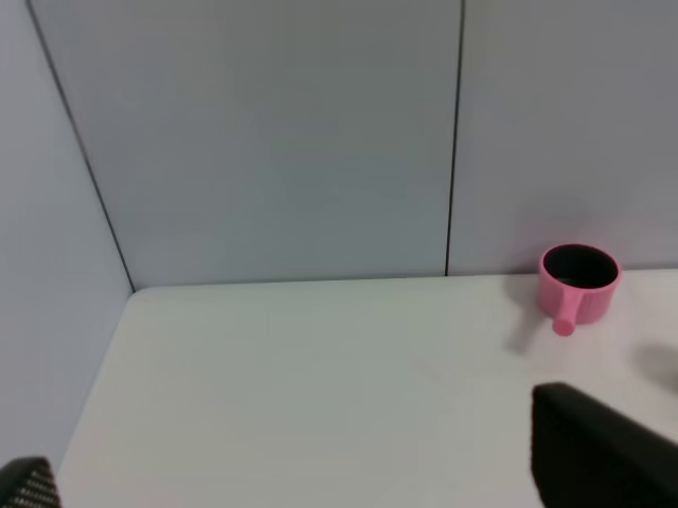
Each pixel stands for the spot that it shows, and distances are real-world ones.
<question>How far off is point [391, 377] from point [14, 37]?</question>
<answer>48.5 cm.</answer>
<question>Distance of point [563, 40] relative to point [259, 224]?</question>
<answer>37.9 cm.</answer>
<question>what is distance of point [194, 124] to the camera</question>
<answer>68.0 cm.</answer>
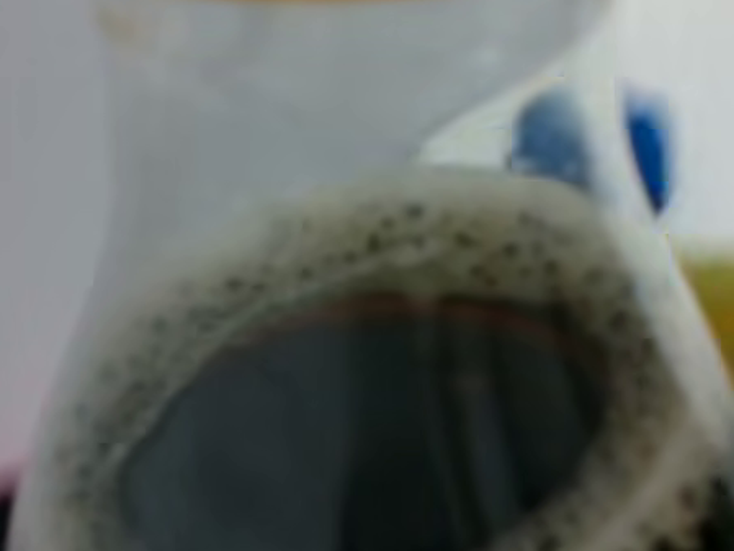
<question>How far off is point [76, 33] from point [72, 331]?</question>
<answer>14.7 cm.</answer>
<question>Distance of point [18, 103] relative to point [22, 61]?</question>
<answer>2.0 cm.</answer>
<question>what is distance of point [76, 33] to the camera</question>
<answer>49.6 cm.</answer>
